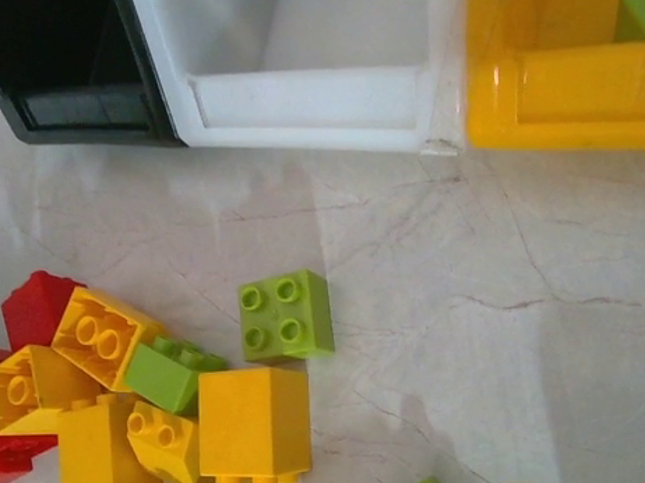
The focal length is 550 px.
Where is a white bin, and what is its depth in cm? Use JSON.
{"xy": [270, 59], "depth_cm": 25.7}
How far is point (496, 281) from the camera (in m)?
0.193
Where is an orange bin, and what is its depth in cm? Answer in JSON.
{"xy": [552, 84], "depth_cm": 15.3}
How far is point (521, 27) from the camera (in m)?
0.164
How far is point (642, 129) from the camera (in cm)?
14.8
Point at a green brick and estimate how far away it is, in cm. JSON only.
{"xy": [285, 307], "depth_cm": 21.2}
